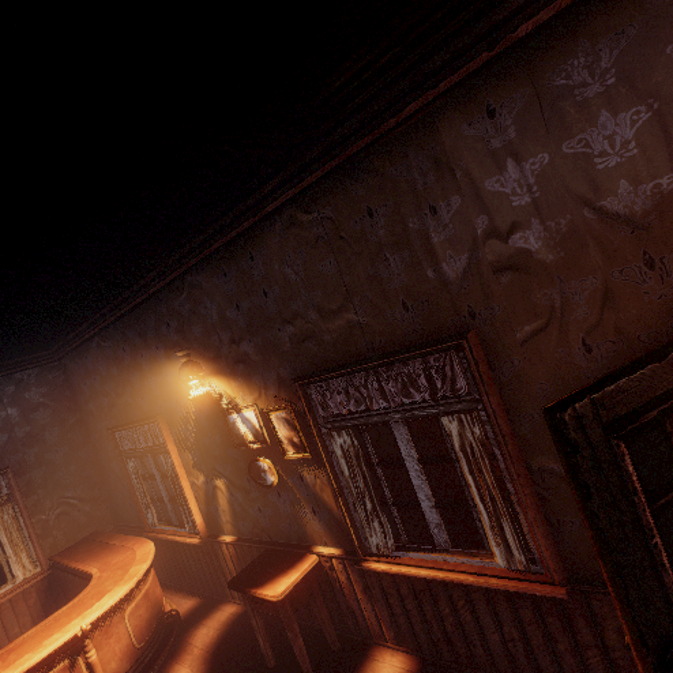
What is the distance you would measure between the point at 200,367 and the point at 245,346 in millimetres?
811

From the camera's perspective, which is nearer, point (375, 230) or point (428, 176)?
point (428, 176)

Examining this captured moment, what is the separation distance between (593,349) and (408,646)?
2901mm

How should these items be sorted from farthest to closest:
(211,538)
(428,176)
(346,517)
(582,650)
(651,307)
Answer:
1. (211,538)
2. (346,517)
3. (582,650)
4. (428,176)
5. (651,307)

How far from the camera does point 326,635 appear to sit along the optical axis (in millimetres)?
4011

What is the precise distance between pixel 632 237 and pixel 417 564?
2592mm

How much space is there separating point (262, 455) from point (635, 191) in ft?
11.6

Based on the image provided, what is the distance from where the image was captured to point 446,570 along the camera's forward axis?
3.21m

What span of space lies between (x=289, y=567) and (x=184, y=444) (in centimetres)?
198

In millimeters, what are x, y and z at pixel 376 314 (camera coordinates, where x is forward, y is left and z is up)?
(3102, -268, 162)

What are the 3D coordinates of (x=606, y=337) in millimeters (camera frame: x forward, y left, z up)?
(2358, -1363, 0)

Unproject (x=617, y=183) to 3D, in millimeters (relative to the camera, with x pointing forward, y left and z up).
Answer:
(2166, -1307, 723)

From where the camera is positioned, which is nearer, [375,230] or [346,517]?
[375,230]

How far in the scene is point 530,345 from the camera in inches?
101

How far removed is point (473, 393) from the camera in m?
2.80

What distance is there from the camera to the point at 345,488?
3.64 meters

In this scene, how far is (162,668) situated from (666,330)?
5.37 m

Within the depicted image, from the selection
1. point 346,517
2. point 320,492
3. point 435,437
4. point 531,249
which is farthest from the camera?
point 435,437

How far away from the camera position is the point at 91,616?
3.96 metres

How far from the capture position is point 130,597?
14.6ft

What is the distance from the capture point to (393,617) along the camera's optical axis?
371 cm

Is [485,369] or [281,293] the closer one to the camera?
[485,369]

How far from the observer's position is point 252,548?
4.71m
